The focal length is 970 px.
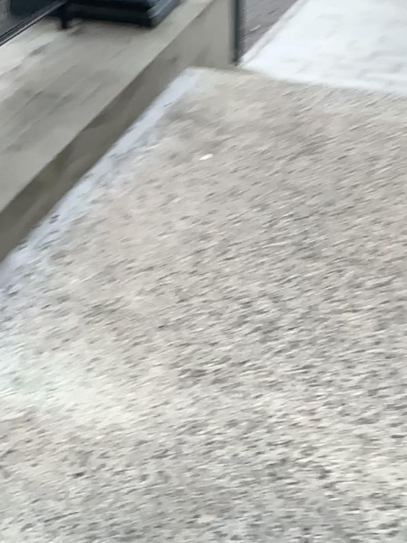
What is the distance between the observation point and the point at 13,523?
1.84 metres

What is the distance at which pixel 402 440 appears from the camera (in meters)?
2.03

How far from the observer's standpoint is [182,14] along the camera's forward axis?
12.7ft

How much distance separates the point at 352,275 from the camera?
2565 mm

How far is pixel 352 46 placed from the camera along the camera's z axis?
13.6 ft

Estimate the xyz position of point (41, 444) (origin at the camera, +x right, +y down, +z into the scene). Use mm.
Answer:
(-336, 358, 2018)

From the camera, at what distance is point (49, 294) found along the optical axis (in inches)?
97.6

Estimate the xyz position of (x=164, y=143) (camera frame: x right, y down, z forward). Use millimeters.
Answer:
(-132, -436, 3261)

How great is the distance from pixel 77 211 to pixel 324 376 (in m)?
0.99

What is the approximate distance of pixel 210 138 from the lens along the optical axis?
3293 mm

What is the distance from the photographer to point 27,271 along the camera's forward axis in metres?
2.56

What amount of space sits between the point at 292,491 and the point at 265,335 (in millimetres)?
512

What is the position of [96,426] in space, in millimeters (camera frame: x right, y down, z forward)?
(-228, 328, 2068)

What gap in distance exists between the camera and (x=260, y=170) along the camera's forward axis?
10.1 ft
